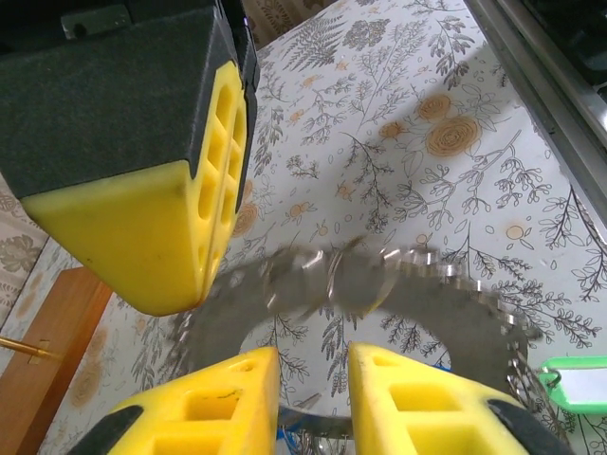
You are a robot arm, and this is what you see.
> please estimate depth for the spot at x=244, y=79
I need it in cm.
10.6 cm
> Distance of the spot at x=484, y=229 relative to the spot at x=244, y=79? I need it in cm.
17.9 cm
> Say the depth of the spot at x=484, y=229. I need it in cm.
22.4 cm
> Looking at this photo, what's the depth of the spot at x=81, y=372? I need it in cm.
37.2 cm
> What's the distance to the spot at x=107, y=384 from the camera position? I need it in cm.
33.8 cm
